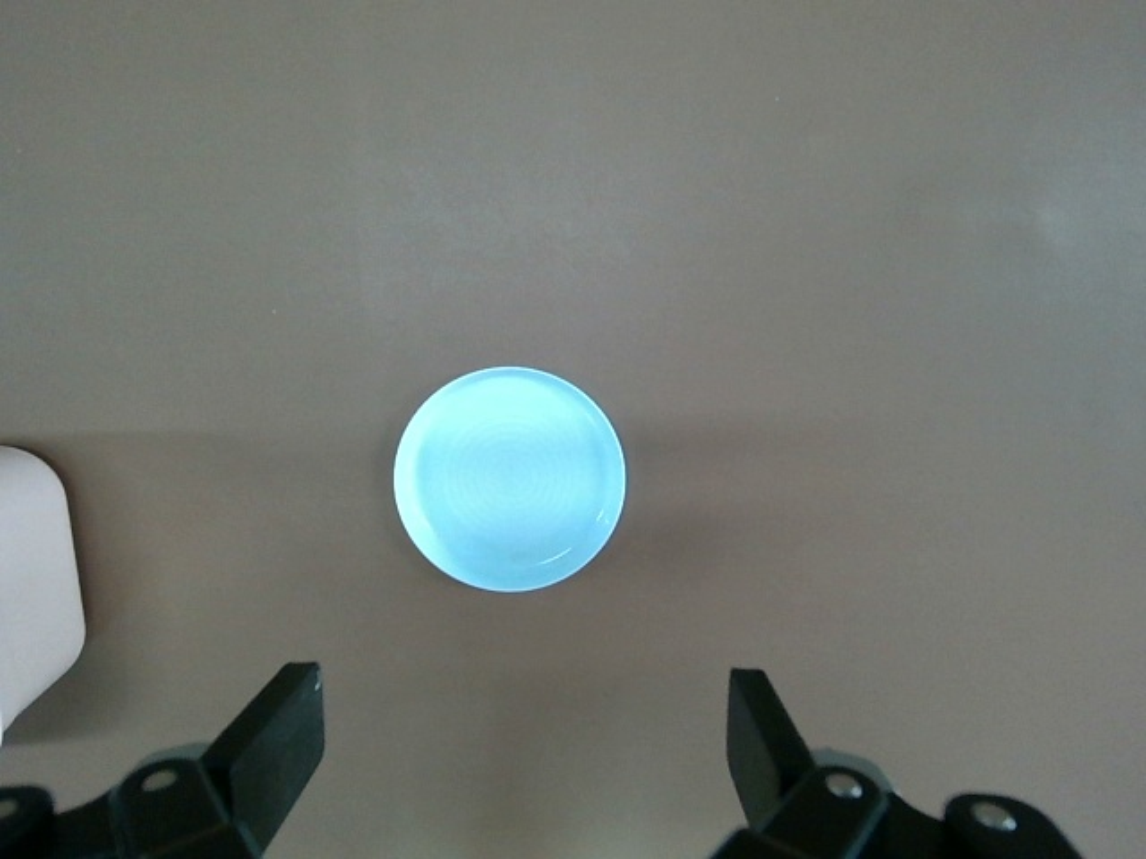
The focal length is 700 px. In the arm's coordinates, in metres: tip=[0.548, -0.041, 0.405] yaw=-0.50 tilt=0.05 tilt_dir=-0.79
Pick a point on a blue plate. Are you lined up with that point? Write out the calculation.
Blue plate: pixel (511, 460)
Going straight down, the gripper lands at: (534, 440)
Offset right in the image ≈ -0.020 m
Offset up in the image ≈ -0.016 m
Image right, in the arm's axes = (cos(yaw), sin(yaw)) = (cos(-0.50), sin(-0.50)) = (0.878, -0.479)
Image up, in the arm's axes = (-sin(yaw), cos(yaw)) = (0.479, 0.878)
Move = offset right × image right + offset up × image up = -0.020 × (0.878, -0.479) + (-0.016) × (0.479, 0.878) = (-0.025, -0.004) m
Target = tip + move = (0.548, -0.041) + (-0.025, -0.004) = (0.523, -0.045) m
Length of the move = √((-0.025)² + (-0.004)²) = 0.025 m
Lined up (within 0.02 m)? 0.025 ≥ 0.02, so no
